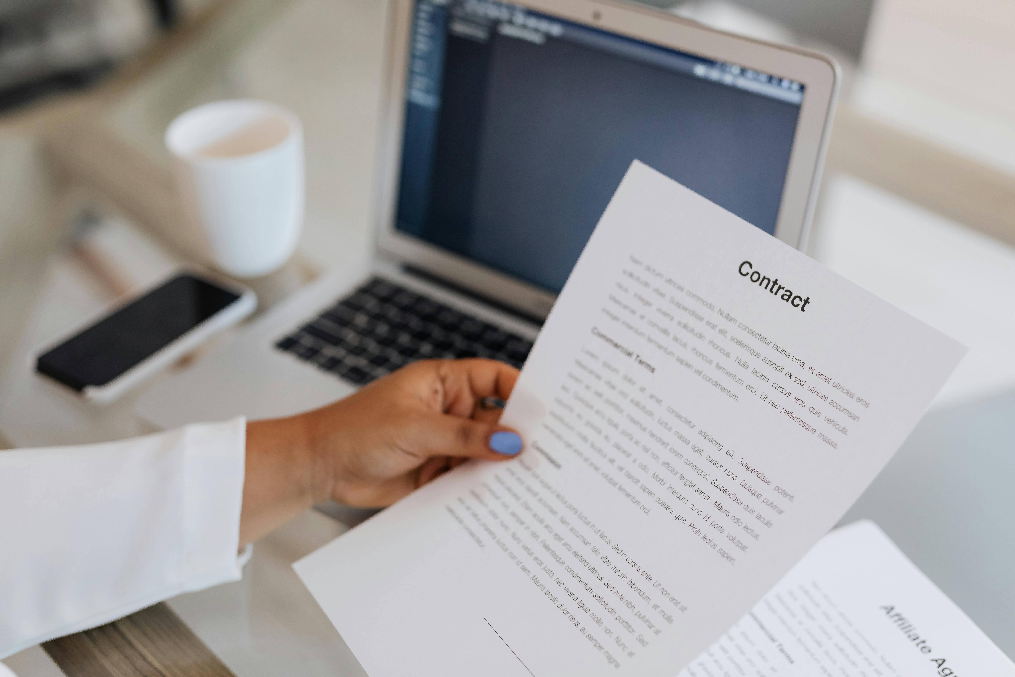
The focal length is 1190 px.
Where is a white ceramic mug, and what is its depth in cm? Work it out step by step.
Pixel: (241, 181)
Endpoints: (222, 102), (261, 274)
Span in pixels = sqrt((261 - 222)^2 + (274 - 102)^2) = 176 px
Actual span: about 10.9 cm
Depth = focal length * actual span / span in pixels = 1190 * 10.9 / 176 = 73.7 cm
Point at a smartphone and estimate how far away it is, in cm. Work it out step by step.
Pixel: (144, 335)
Endpoints: (49, 378), (246, 288)
Span in pixels = sqrt((246 - 49)^2 + (378 - 288)^2) = 217 px
Actual span: about 12.6 cm
Depth = focal length * actual span / span in pixels = 1190 * 12.6 / 217 = 69.1 cm
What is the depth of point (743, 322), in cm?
47.6
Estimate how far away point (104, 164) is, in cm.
82.4
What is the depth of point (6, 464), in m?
0.54
